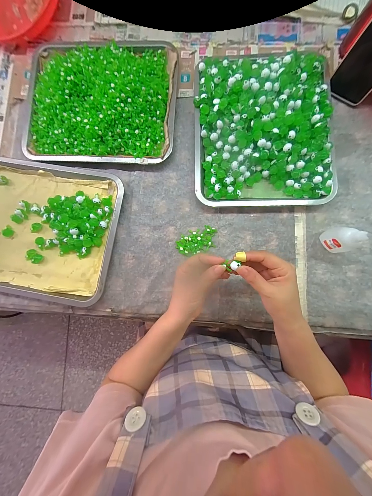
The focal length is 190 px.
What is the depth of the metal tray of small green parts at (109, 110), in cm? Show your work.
Endpoints: (28, 98), (176, 98)
Real span ≈ 29.5 cm
Span in pixels = 176 − 28 = 148 px
Depth = focal length × real span ÷ span in pixels = 190 × 29.5 ÷ 148 = 37.9 cm
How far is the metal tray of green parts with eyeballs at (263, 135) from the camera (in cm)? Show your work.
Endpoints: (270, 55), (270, 199)
Real span ≈ 27.2 cm
Span in pixels = 199 − 55 = 144 px
Depth = focal length × real span ÷ span in pixels = 190 × 27.2 ÷ 144 = 35.9 cm
